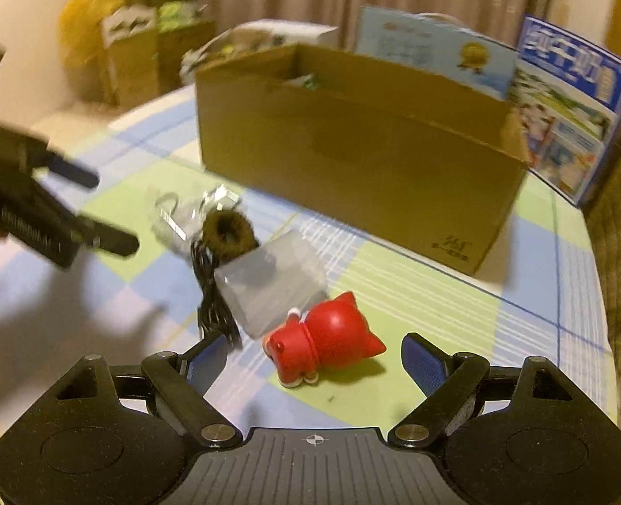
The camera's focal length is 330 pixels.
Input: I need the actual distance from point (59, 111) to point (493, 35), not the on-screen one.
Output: 2092 mm.
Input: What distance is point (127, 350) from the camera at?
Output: 211 mm.
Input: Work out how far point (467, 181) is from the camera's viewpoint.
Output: 242 mm.
